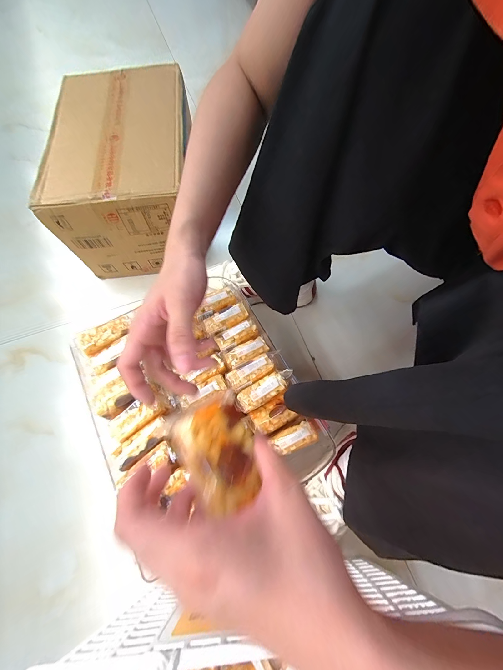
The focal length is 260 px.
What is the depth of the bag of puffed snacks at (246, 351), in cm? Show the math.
Opposite edges: (225, 363), (267, 344)
Physical size: about 7.6 cm
Size in pixels = sqrt((267 - 225)^2 + (363 - 344)^2) = 46 px
Distance from the camera = focal length * physical size / size in pixels = 260 * 7.6 / 46 = 43.0 cm
